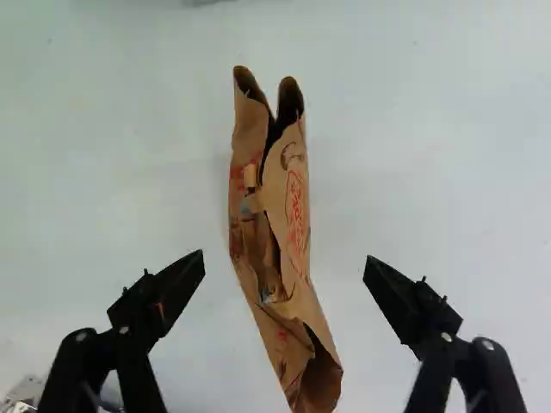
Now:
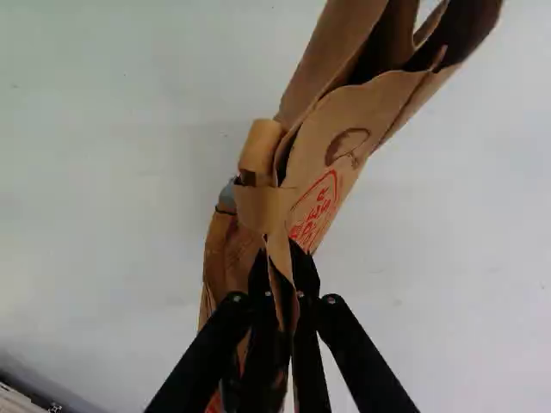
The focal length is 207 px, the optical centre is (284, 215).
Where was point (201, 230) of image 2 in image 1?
[217, 241]
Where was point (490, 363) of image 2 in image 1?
[506, 322]
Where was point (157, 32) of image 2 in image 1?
[157, 94]
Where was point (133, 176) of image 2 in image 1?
[158, 209]
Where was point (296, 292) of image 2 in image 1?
moved
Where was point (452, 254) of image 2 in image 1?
[441, 225]
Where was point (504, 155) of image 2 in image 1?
[472, 127]
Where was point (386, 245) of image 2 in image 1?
[377, 227]
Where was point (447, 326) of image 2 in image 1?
[452, 292]
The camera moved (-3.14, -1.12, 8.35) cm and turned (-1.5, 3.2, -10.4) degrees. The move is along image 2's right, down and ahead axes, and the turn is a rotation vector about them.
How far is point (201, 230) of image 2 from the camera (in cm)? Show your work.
In image 1: (217, 241)
Lens distortion: small
Corrected for the turn = (217, 241) rotated by (1.5, -3.2, 10.4) degrees = (201, 222)
Parallax in y = 222 - 230 = -8 px, too small to triangulate
Depth ≈ 42.1 cm
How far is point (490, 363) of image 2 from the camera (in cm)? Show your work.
In image 1: (506, 322)
Lens distortion: too large to triangulate
Depth ≈ 65.8 cm
